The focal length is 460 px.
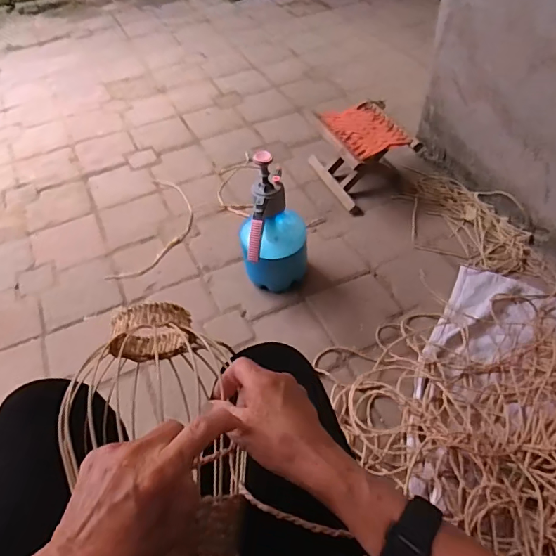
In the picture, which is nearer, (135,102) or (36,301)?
(36,301)

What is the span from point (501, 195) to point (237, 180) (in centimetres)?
80.3

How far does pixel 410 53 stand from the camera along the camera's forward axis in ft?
6.573

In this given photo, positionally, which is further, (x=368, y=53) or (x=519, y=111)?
(x=368, y=53)

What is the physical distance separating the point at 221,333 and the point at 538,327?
0.772 metres

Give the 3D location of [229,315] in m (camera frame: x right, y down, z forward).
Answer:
(-0.120, 0.094, 1.129)

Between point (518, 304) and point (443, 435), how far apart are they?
0.465 meters

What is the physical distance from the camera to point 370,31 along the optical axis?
2255 mm

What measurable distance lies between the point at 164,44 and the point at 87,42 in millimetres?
416

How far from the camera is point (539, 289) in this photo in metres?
1.154

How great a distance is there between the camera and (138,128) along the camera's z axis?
5.726 ft

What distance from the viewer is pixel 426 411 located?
0.891m

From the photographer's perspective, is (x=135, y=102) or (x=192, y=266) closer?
(x=192, y=266)

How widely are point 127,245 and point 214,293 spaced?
0.332m

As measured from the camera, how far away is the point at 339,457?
329mm

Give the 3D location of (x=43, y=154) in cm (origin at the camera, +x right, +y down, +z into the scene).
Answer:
(-84.6, -44.3, 165.0)

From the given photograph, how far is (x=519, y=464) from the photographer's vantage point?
0.822 metres

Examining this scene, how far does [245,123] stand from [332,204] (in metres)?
0.577

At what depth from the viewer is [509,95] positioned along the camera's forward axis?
113.5 centimetres

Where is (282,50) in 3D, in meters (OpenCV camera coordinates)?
(0.021, -1.082, 2.164)

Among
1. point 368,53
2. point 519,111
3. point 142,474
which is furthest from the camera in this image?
point 368,53

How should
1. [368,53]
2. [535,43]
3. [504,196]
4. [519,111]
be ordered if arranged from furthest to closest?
[368,53] > [504,196] > [519,111] > [535,43]

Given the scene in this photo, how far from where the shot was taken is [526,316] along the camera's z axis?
1101 mm
